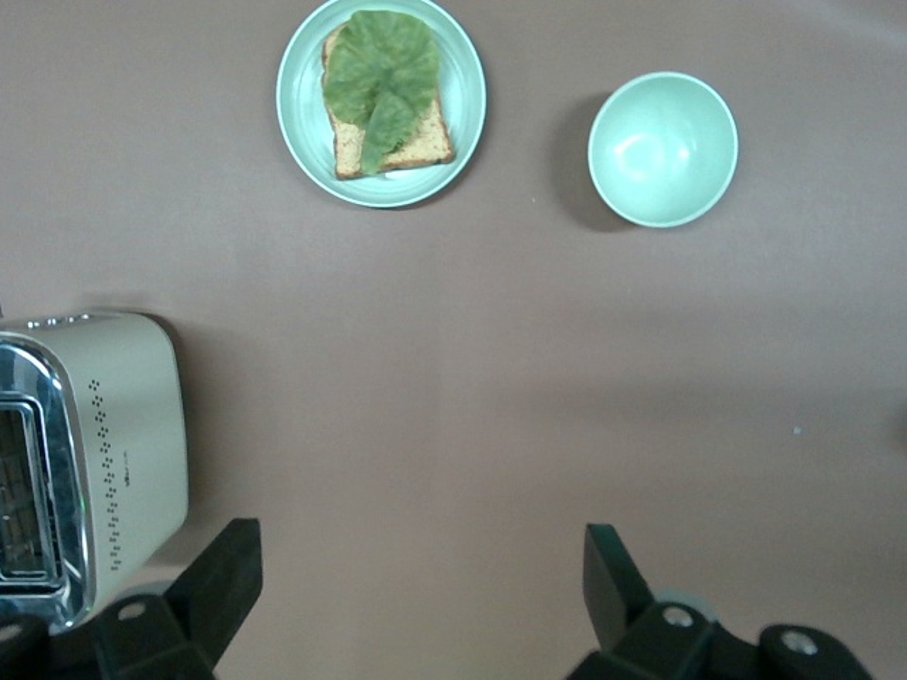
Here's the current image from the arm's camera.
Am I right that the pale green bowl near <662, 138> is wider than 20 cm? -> no
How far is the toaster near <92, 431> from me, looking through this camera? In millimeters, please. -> approximately 437 mm
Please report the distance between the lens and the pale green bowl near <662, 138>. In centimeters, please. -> approximately 53.3 cm
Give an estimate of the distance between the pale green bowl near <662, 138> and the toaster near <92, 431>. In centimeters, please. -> approximately 57.1 cm
